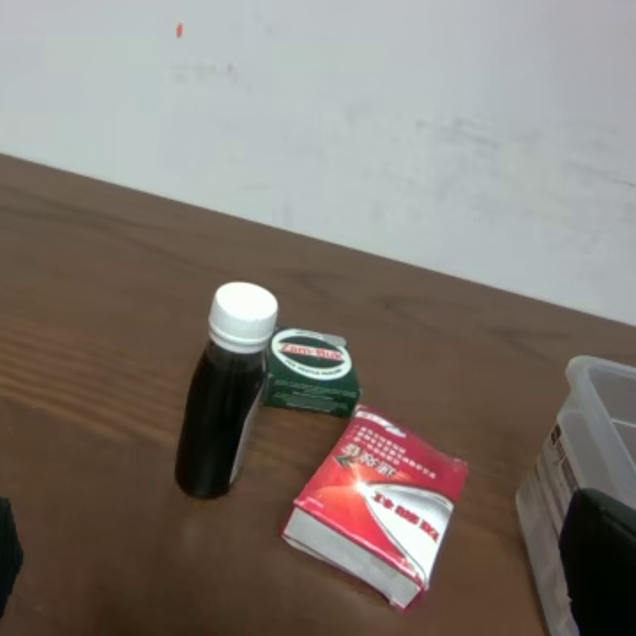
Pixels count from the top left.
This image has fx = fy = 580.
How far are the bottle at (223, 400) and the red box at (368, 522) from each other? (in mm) ~89 mm
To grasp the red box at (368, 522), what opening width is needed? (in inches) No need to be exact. About 3 in.
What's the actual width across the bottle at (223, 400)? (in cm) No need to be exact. About 3 cm across.
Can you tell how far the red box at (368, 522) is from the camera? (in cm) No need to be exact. 27 cm or so.
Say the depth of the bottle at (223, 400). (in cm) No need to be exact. It's 27 cm away.
